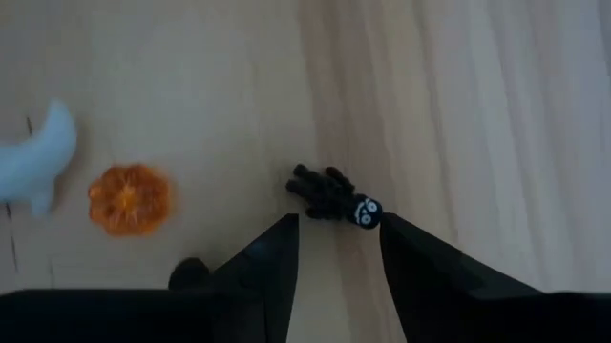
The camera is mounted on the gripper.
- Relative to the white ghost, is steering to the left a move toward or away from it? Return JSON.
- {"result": "toward"}
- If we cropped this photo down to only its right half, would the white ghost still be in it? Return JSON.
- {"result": "no"}
